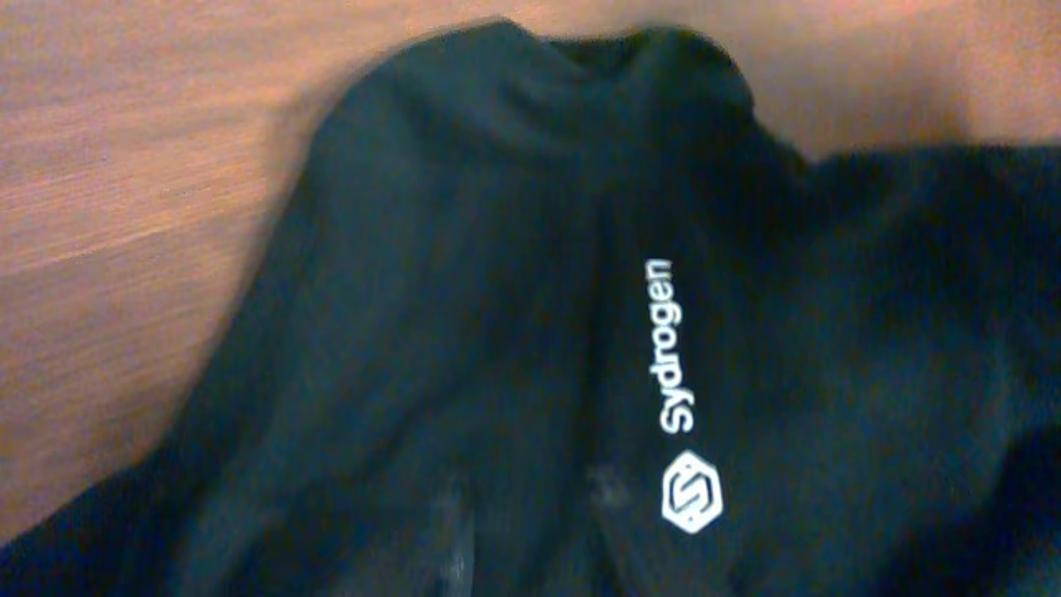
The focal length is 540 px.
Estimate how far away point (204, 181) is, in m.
0.208
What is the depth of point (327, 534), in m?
0.165
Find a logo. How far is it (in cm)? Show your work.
Pixel: (690, 475)
Edges: (692, 451), (692, 533)
Size in pixels = 533 - 451 = 82 px
Actual size ≈ 2.6 cm
Depth = focal length · actual size / size in pixels = 540 · 2.6 / 82 = 17.1 cm
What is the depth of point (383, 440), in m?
0.178
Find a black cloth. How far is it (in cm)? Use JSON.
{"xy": [635, 357], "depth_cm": 19.4}
